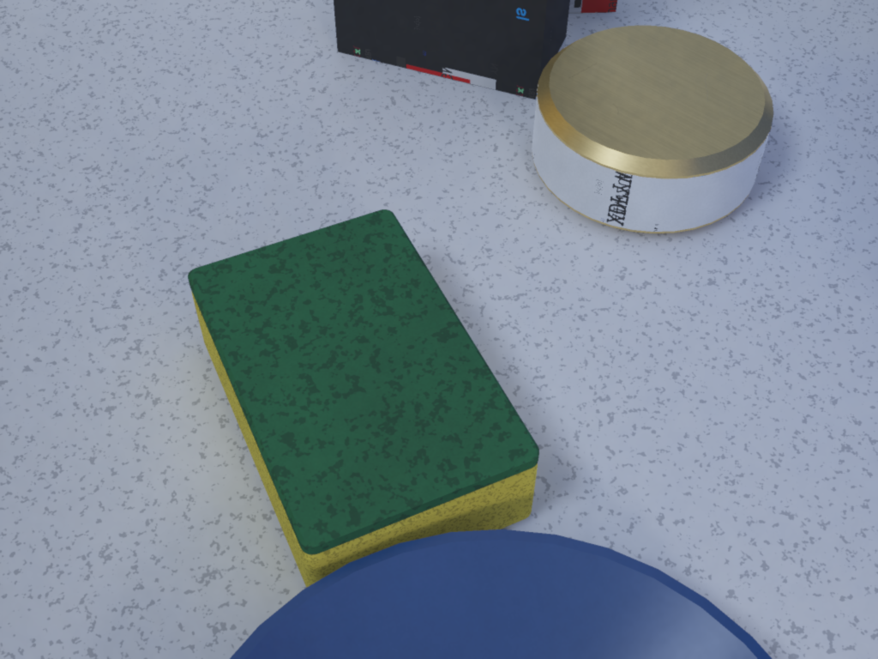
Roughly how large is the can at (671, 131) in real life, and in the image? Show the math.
Real size ≈ 8.1 cm
Edges: (535, 116), (766, 142)
Size in pixels = √((766 − 535)² + (142 − 116)²) = 232 px
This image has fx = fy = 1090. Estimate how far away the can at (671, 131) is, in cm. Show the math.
Distance from the camera = focal length × real size ÷ size in pixels = 1090 × 8.1 ÷ 232 = 38.1 cm
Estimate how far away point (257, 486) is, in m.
0.33
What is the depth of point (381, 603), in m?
0.28
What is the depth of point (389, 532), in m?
0.29
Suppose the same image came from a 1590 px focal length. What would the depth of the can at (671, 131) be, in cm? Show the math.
Distance from the camera = focal length × real size ÷ size in pixels = 1590 × 8.1 ÷ 232 = 55.5 cm
